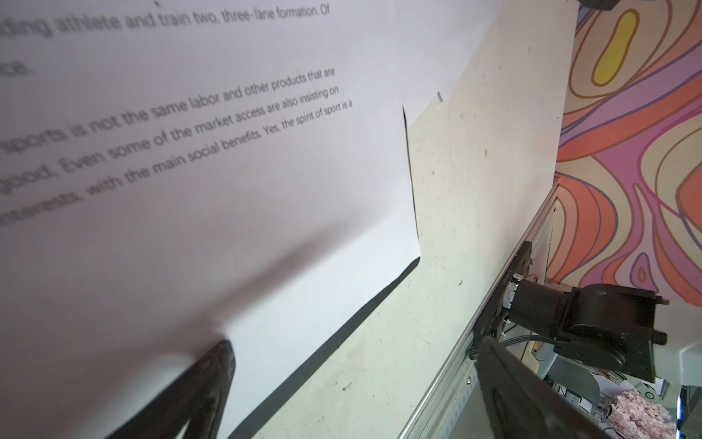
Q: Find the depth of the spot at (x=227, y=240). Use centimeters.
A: 8.9 cm
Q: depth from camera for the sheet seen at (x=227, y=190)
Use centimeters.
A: 8.6 cm
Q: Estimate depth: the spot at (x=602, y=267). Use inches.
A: 21.2 in
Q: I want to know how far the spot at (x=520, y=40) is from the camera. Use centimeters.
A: 23.4 cm
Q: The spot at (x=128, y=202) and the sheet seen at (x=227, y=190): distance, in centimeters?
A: 2.6 cm
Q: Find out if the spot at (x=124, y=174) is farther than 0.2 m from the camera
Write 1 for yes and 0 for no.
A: 0
